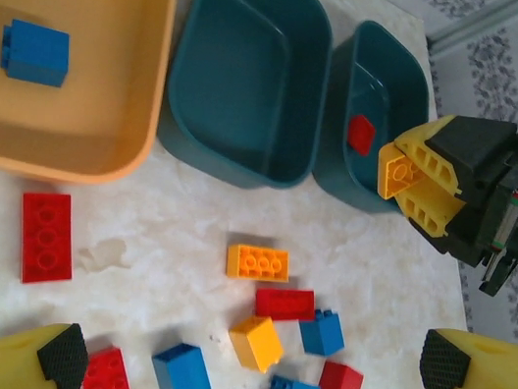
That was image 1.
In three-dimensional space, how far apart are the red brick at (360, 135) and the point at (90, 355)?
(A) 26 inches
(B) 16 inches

(B)

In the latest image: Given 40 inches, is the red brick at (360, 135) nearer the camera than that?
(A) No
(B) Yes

(B)

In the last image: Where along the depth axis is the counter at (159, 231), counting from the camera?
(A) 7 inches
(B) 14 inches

(B)

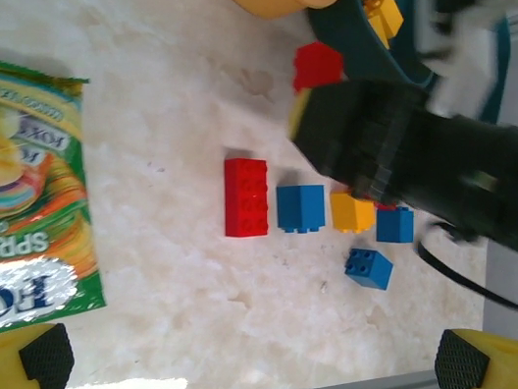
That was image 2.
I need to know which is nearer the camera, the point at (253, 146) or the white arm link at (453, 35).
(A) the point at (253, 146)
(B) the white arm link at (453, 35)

(B)

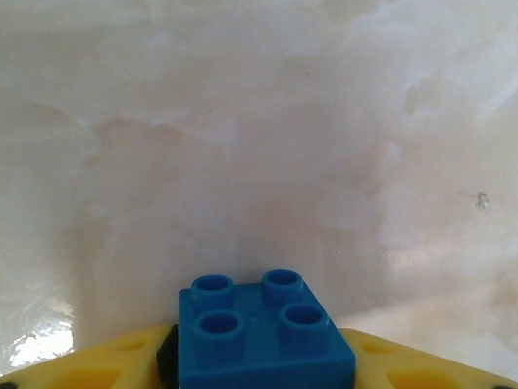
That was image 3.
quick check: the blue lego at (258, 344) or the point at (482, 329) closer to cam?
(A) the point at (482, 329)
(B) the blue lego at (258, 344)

(B)

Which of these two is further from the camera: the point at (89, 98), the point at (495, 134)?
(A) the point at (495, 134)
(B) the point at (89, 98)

(A)

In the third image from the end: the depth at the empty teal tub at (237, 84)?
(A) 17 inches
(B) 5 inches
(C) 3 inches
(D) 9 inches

(A)

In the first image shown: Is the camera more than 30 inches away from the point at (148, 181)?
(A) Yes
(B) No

(B)

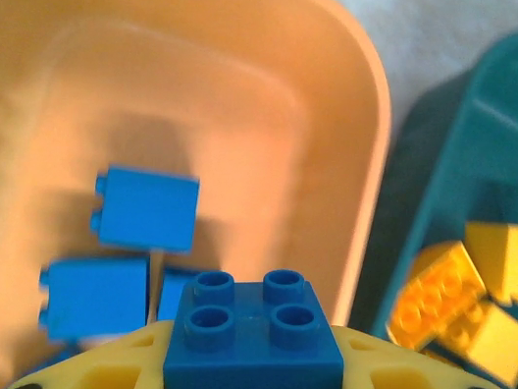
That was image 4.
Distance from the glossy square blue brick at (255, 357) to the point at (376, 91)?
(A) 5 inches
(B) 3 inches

(A)

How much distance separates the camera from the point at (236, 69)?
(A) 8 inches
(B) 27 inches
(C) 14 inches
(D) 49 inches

(A)

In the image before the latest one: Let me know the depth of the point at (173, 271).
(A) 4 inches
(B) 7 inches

(A)

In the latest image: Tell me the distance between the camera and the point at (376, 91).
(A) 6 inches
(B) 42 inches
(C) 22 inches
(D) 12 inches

(A)

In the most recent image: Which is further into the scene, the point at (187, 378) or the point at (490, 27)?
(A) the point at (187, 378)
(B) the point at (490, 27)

(B)

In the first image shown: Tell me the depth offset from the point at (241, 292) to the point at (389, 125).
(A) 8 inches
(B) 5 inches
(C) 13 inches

(A)

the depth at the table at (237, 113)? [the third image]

3 inches

